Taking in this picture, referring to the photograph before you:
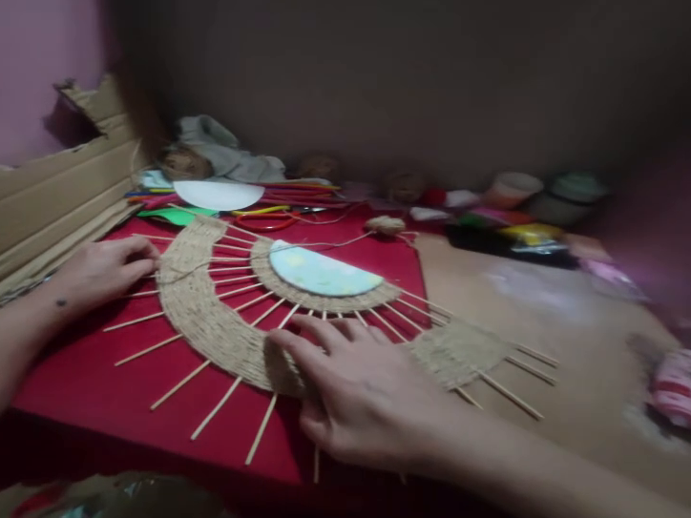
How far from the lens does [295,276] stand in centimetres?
32.6

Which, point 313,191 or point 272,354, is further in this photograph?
point 313,191

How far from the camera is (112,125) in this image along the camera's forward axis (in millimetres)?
331

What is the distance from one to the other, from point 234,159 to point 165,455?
0.482 m

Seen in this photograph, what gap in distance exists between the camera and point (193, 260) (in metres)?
0.312

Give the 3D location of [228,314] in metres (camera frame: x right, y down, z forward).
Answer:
(-0.111, 0.071, 0.275)

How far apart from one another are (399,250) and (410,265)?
37 millimetres

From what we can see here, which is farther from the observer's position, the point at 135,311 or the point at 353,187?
the point at 353,187

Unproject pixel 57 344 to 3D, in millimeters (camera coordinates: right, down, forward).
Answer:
(-238, 97, 208)

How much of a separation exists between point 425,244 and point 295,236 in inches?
7.19

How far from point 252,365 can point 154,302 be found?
0.416 feet

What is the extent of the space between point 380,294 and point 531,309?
0.173 meters

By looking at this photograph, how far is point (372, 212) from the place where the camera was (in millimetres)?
507

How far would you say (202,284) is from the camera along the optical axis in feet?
0.961

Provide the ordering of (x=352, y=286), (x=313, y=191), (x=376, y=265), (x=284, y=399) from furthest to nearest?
(x=313, y=191) → (x=376, y=265) → (x=352, y=286) → (x=284, y=399)

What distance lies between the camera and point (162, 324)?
253 mm

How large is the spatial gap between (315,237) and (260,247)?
0.294 feet

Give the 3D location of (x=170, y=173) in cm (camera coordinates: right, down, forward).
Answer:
(-26.0, -17.2, 40.3)

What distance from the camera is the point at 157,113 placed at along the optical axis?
0.425m

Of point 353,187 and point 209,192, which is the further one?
point 353,187

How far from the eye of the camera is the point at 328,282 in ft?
1.088

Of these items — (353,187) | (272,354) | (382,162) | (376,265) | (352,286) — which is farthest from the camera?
(382,162)

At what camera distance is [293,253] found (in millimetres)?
353
